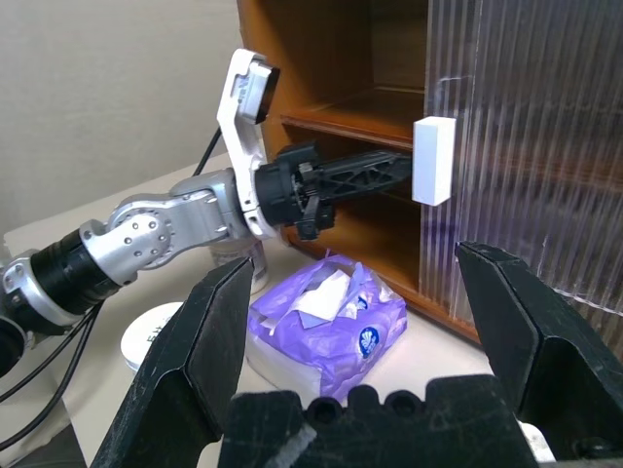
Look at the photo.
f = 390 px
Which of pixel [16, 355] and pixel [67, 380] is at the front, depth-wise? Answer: Between pixel [16, 355] and pixel [67, 380], the one that comes first in depth is pixel [16, 355].
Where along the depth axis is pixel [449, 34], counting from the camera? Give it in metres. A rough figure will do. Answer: Pixel [449, 34] lies at roughly 0.20 meters from the camera.
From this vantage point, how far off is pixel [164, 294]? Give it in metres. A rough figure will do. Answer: The range from the camera to pixel [164, 294] is 0.40 meters.
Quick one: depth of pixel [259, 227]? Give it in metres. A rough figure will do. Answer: The range from the camera to pixel [259, 227] is 0.27 meters.
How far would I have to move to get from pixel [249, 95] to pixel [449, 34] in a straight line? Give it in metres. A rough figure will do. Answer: The straight-line distance between pixel [249, 95] and pixel [449, 34] is 0.12 meters.
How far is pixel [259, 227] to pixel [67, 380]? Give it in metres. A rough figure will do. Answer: A string stretched from pixel [259, 227] to pixel [67, 380] would measure 0.18 meters.
